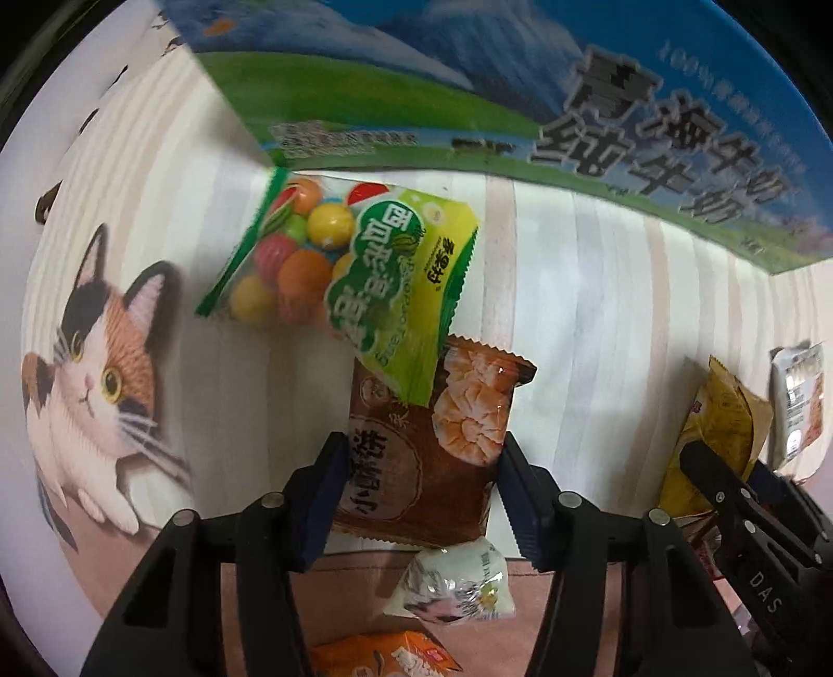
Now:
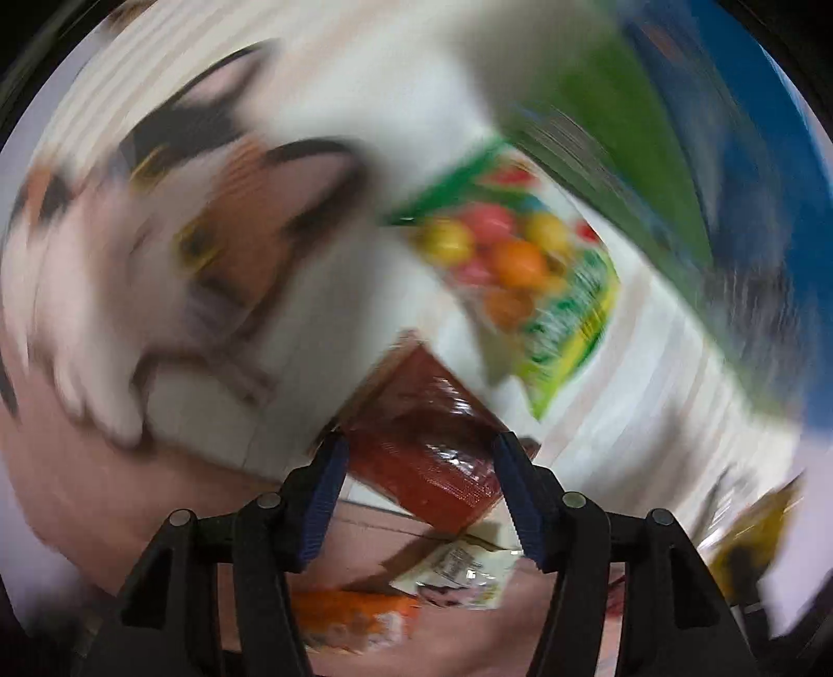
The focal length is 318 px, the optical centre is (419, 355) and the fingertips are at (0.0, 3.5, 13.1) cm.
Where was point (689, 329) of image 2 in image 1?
[607, 215]
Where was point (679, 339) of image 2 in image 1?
[597, 234]
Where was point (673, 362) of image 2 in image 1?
[601, 263]
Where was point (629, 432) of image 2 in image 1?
[582, 371]
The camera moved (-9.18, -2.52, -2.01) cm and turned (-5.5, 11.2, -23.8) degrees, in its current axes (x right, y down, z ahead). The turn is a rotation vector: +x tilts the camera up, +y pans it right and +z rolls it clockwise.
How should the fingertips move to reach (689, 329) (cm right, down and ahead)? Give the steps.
In image 1: (607, 215)
Lens distortion: too large to triangulate
Estimated depth ≈ 16.0 cm
Right of the camera ≈ 18.5 cm
Down from the camera ≈ -1.8 cm
Offset = (right, down, depth) − fingertips = (18.5, -1.8, 16.0) − (0.0, 3.5, 13.1) = (18.5, -5.3, 2.9) cm
Between the fingers? no
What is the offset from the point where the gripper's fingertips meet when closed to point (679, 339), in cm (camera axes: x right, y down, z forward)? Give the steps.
In image 1: (597, 234)
Lens distortion: too large to triangulate
Estimated depth ≈ 15.8 cm
Right of the camera ≈ 17.1 cm
Down from the camera ≈ -1.1 cm
Offset = (right, down, depth) − fingertips = (17.1, -1.1, 15.8) − (0.0, 3.5, 13.1) = (17.1, -4.6, 2.7) cm
Between the fingers? no
